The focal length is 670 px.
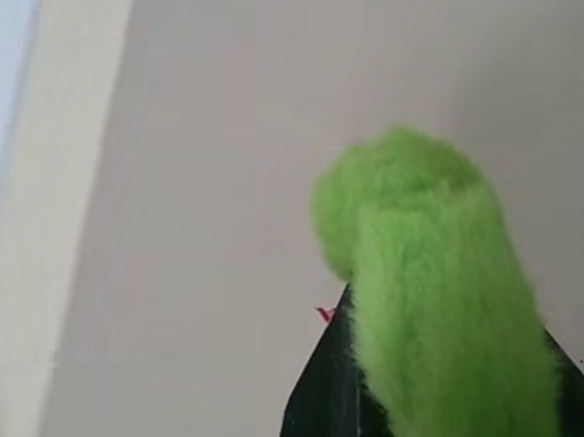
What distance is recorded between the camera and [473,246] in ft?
0.234

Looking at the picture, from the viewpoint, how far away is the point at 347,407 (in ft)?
0.210

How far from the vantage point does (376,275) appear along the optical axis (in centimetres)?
7.1

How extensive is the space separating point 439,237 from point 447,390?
0.66 inches

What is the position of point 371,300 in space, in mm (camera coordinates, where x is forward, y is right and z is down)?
(70, 9, 9)

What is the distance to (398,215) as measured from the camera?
73 millimetres

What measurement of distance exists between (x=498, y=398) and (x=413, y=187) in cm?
2.8

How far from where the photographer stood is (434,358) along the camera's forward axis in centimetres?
6.4

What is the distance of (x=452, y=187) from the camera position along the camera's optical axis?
0.263ft

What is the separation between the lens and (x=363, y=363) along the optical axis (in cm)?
6.7

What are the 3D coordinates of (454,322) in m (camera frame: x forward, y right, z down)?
(0.065, 0.016, 0.010)

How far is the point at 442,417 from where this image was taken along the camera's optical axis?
0.061 metres

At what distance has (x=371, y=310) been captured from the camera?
0.229 feet

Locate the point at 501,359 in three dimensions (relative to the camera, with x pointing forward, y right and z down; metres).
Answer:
(0.063, 0.020, 0.014)
